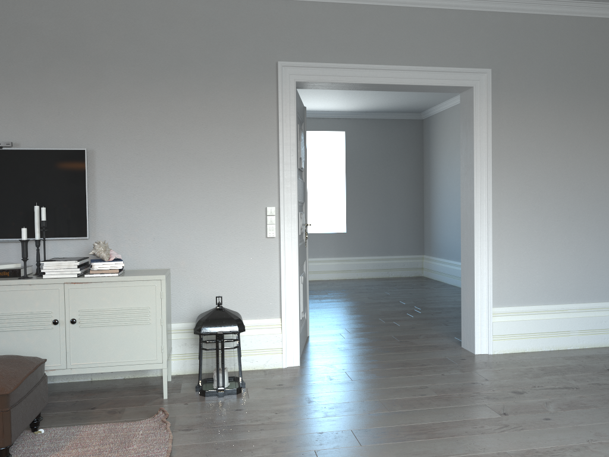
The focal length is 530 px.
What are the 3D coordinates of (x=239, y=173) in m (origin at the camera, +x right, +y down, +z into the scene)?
(-0.46, -0.37, 3.77)

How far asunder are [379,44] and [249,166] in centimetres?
134

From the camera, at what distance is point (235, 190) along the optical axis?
3.77 m

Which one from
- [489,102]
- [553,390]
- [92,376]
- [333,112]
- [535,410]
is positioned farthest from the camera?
[333,112]

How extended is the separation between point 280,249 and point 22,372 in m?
1.86

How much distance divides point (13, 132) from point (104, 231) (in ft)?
2.85

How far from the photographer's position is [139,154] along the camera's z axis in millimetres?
3647

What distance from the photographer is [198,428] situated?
2.77 metres

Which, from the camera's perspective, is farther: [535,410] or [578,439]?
[535,410]

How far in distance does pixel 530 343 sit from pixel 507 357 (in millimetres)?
303

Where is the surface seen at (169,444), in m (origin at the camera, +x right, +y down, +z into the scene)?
(-0.64, 1.04, 2.50)

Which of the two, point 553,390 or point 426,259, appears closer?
point 553,390

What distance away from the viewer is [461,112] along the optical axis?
167 inches

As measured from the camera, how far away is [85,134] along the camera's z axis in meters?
3.58

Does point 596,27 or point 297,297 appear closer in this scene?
point 297,297

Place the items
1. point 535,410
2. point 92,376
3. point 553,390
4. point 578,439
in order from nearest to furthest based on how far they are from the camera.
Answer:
point 578,439 < point 535,410 < point 553,390 < point 92,376

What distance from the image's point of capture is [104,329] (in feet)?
10.3

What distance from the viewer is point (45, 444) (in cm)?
256

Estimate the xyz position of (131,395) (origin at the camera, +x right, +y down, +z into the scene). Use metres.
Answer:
(-1.08, 1.06, 3.28)

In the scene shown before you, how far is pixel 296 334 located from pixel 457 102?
508cm

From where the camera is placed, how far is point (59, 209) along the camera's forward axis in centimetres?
353

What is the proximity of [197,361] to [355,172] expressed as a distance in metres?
5.58

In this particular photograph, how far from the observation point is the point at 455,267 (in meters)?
7.78
